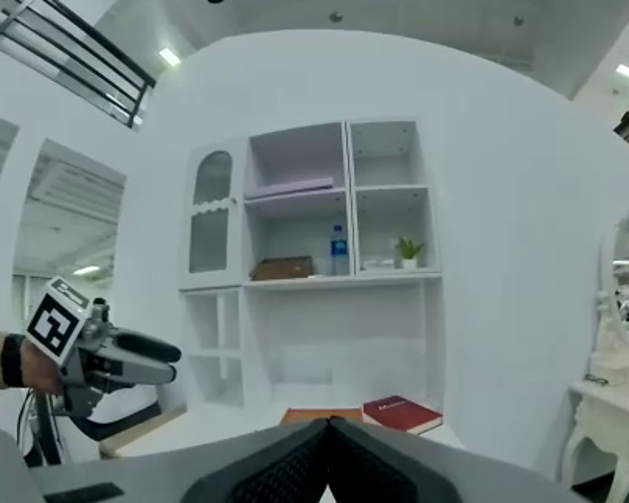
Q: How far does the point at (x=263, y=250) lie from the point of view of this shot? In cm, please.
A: 100.5cm
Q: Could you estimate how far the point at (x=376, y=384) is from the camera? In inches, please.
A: 32.9in
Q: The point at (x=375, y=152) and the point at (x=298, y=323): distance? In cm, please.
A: 84.6cm
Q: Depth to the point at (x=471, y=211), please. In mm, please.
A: 886mm
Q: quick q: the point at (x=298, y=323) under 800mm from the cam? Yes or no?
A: no
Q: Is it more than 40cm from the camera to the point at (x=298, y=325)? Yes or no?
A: yes
